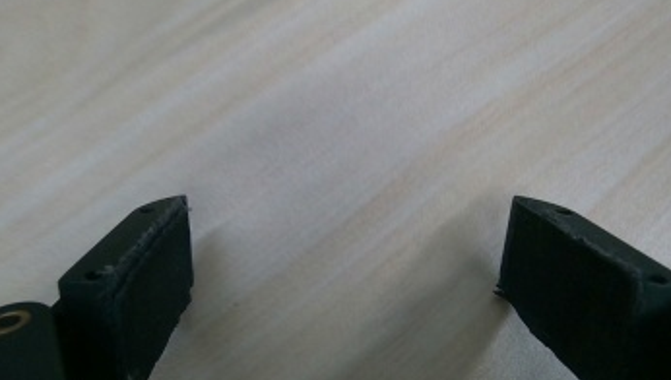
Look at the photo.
[INFO] the spot at <239, 68> z-depth: 12.6 centimetres
[INFO] depth of the spot at <631, 134>: 12.6 centimetres
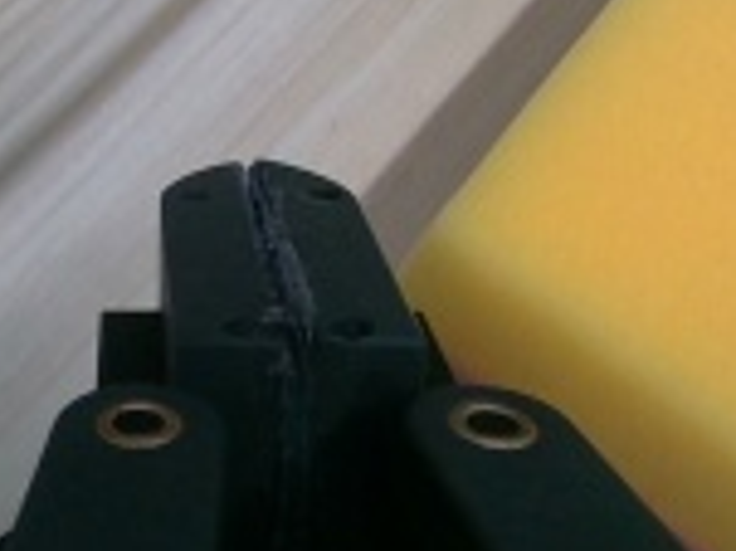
[INFO] the spot at <31, 182> z-depth: 15.0 centimetres
[INFO] depth of the spot at <484, 70>: 17.8 centimetres
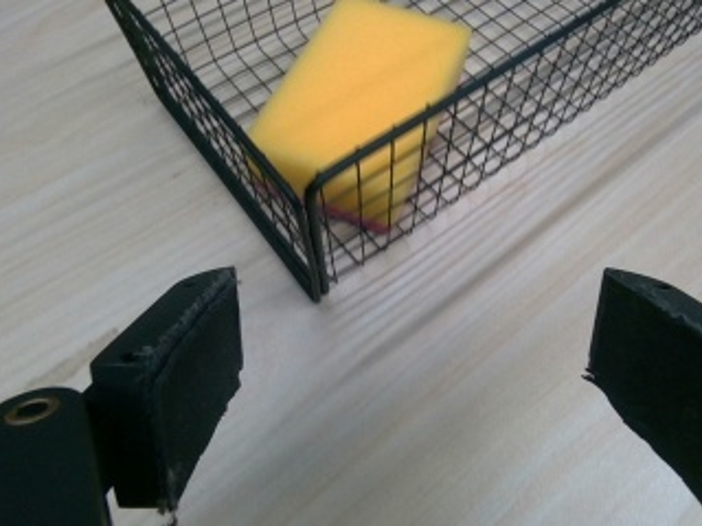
[INFO] the spot at <134, 229> z-depth: 22.0 centimetres
[INFO] depth of the spot at <617, 200>: 21.4 centimetres
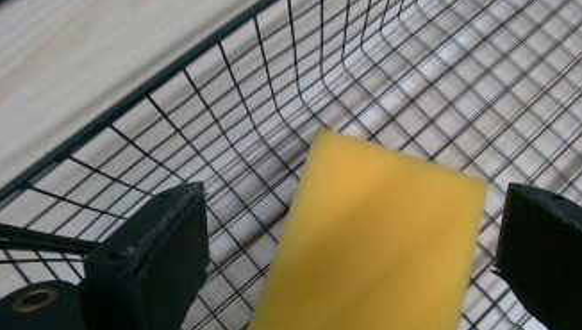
[INFO] the spot at <357, 241> z-depth: 13.5 centimetres
[INFO] depth of the spot at <86, 45>: 20.2 centimetres
